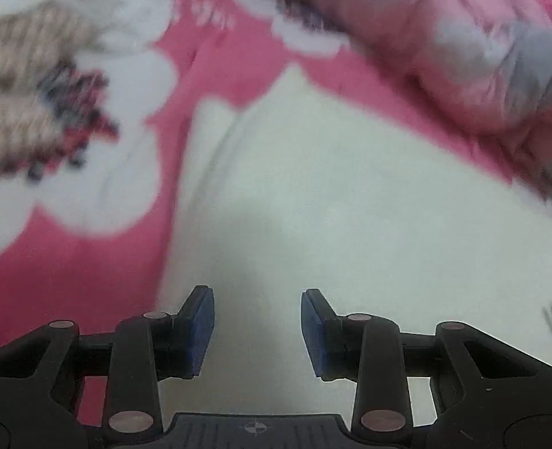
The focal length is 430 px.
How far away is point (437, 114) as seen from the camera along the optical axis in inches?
19.01

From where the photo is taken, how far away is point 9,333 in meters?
0.172

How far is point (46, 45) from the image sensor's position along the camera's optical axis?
0.243 m

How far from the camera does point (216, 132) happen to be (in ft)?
0.897

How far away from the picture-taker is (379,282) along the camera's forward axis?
0.245 m

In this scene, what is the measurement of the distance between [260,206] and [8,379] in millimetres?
178

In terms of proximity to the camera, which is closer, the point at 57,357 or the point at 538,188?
the point at 57,357

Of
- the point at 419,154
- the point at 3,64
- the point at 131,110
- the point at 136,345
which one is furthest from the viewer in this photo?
the point at 419,154

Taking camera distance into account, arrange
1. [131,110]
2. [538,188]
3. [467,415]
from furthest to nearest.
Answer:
[538,188] → [131,110] → [467,415]

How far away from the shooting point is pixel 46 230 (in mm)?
212

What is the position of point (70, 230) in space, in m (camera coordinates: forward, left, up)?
(0.219, 0.112, -0.004)

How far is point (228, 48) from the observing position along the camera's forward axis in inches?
15.17

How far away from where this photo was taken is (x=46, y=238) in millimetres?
210

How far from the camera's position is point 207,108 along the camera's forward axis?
285 millimetres

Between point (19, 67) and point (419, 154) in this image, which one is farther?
point (419, 154)

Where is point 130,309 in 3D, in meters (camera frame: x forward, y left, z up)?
(0.209, 0.073, -0.044)

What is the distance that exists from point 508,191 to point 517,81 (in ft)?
0.409

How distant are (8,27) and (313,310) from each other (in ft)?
0.782

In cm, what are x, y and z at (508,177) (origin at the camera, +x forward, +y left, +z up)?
(47.7, -28.6, 5.5)

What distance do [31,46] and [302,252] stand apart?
21.3cm

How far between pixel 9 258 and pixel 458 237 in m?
0.303

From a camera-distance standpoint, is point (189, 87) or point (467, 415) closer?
point (467, 415)

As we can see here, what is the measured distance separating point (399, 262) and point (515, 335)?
113mm
